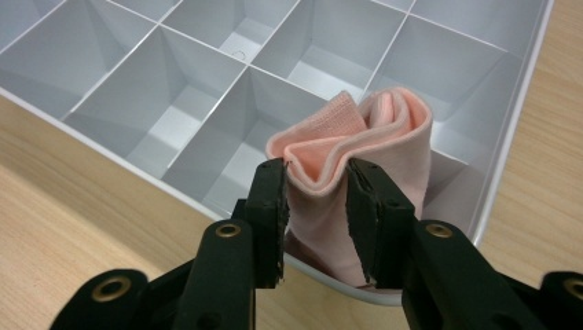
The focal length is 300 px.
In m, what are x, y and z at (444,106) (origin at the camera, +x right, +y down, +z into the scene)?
(0.109, -0.041, 0.212)

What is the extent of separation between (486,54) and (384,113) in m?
0.119

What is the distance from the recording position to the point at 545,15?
0.143 meters

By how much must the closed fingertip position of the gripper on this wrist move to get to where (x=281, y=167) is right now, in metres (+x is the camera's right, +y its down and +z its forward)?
(-0.012, -0.006, -0.020)

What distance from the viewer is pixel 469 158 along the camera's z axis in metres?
0.142

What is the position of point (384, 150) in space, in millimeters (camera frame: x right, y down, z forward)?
(29, -4, 94)

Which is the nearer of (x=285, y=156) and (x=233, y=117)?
(x=285, y=156)

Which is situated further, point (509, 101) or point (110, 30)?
point (110, 30)

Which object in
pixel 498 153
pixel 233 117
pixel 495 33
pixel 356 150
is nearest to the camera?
pixel 356 150

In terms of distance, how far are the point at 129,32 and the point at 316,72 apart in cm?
13.3

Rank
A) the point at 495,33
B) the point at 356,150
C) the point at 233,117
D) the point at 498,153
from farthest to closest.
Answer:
the point at 495,33 → the point at 233,117 → the point at 498,153 → the point at 356,150

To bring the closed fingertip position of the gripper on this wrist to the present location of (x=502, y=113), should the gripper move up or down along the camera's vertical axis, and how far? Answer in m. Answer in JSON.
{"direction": "up", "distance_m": 0.029}

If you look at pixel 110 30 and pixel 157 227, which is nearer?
pixel 157 227

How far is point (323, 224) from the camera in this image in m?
0.100

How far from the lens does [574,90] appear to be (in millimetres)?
229

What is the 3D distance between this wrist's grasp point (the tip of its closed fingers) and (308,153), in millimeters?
17

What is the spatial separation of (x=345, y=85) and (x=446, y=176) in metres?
0.106

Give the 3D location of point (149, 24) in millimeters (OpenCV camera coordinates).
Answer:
(-86, -86, 181)

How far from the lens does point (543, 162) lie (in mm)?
204

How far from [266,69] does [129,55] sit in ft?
0.257

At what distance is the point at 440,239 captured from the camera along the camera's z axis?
0.065 m

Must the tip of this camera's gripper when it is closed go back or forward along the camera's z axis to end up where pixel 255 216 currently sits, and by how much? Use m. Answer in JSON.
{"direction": "back", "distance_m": 0.040}

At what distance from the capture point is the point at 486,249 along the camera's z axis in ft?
0.592

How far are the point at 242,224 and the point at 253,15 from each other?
221mm

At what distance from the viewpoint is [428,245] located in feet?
0.209

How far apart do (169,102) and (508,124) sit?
0.200 m

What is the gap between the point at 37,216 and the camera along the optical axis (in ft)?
0.608
